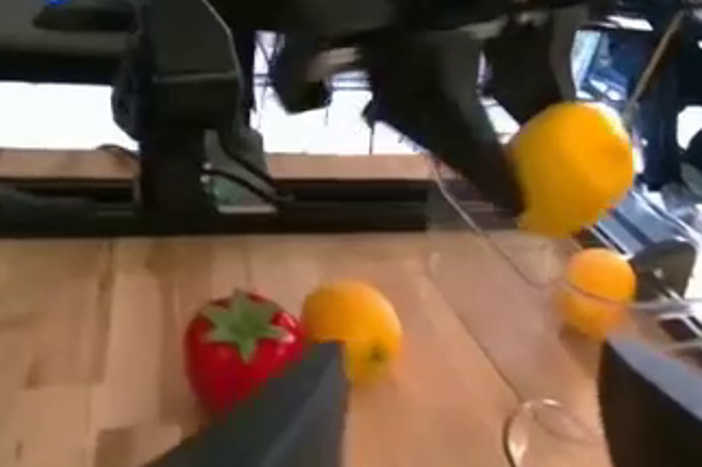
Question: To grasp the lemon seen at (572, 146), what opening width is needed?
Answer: about 0.045 meters

